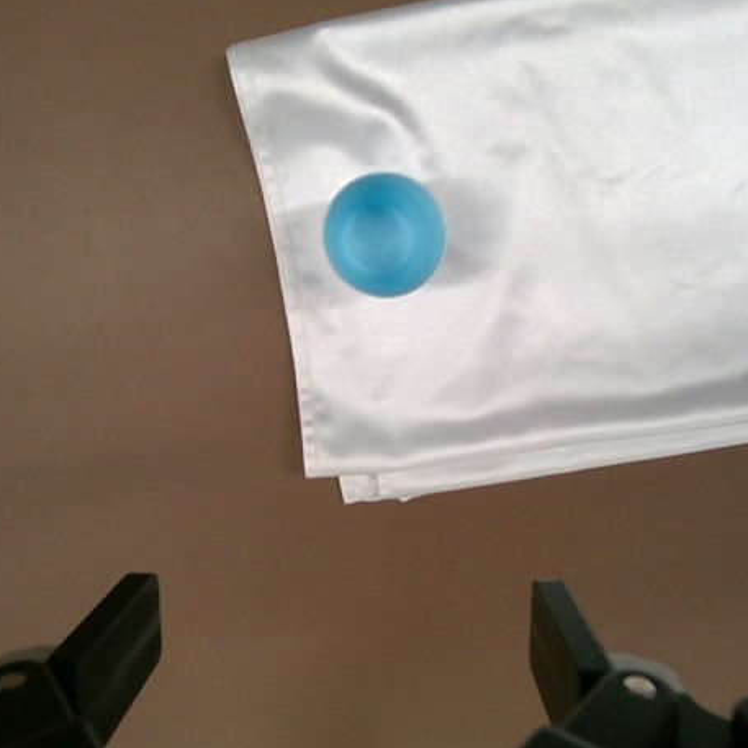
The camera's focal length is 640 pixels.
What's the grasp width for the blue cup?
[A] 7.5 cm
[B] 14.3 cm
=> [A] 7.5 cm
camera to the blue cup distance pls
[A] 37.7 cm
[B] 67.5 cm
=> [A] 37.7 cm
